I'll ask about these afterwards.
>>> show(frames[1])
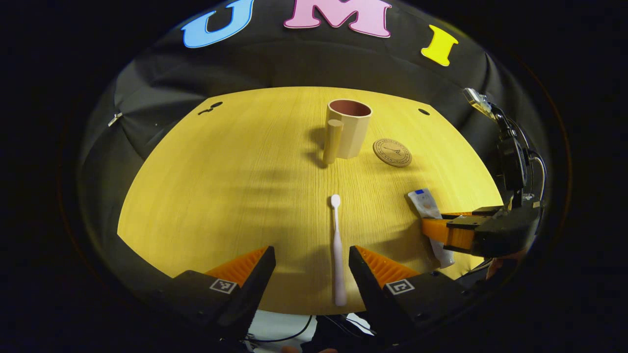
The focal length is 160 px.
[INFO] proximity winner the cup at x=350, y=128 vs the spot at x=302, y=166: the cup at x=350, y=128
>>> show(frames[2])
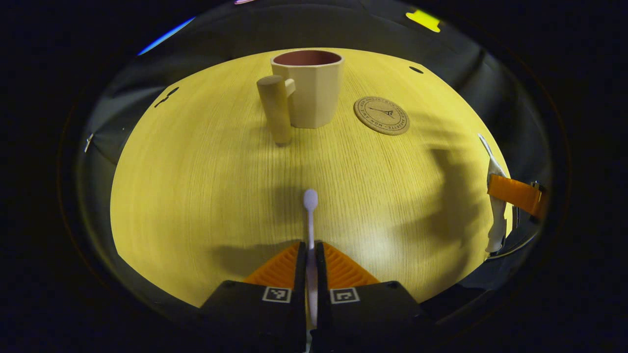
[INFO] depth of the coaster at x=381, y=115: 199 millimeters
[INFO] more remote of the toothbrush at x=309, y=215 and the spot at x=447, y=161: the spot at x=447, y=161
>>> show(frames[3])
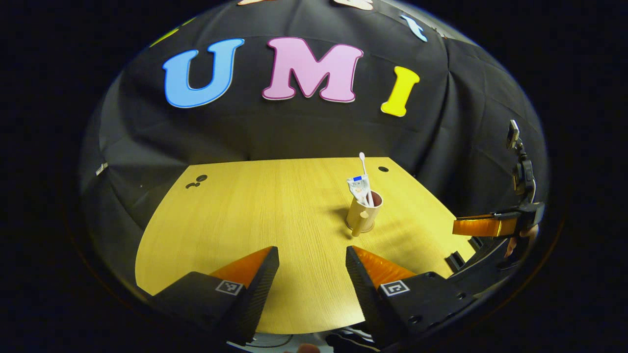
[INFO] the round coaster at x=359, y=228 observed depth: 328 millimeters
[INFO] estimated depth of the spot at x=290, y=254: 318 millimeters
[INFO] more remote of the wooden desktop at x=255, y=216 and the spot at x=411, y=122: the spot at x=411, y=122
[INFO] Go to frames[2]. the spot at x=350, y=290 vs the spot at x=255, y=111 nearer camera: the spot at x=350, y=290
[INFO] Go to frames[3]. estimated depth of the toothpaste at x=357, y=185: 327 millimeters
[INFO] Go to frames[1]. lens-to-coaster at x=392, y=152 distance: 289 millimeters
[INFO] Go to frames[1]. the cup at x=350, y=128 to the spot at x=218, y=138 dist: 296 millimeters
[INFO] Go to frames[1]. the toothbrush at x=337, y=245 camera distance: 178 millimeters
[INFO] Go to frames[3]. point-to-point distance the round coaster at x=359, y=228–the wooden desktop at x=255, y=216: 280 millimeters
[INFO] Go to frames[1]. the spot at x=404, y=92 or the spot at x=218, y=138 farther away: the spot at x=404, y=92
